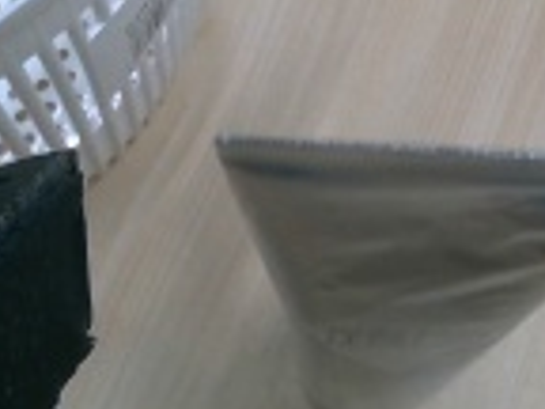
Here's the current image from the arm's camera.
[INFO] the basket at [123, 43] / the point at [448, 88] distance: 11.3 centimeters
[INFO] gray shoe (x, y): gray shoe not visible
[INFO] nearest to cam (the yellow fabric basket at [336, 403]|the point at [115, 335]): no yellow fabric basket in this image
